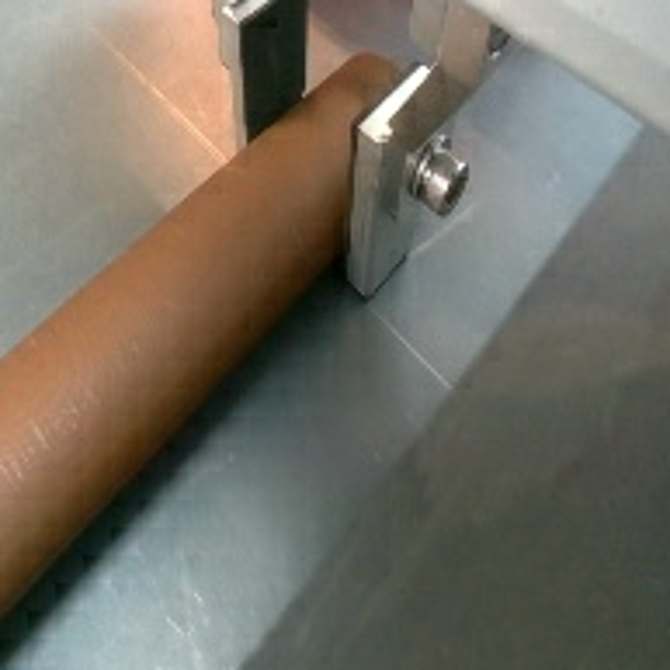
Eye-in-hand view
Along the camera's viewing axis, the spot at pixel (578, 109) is 18.0 centimetres out.
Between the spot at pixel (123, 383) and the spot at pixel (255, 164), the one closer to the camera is the spot at pixel (123, 383).
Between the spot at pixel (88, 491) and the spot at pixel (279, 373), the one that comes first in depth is the spot at pixel (88, 491).
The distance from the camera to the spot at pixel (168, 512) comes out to 11.4 centimetres.
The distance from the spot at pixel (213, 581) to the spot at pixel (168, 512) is 1.5 centimetres.
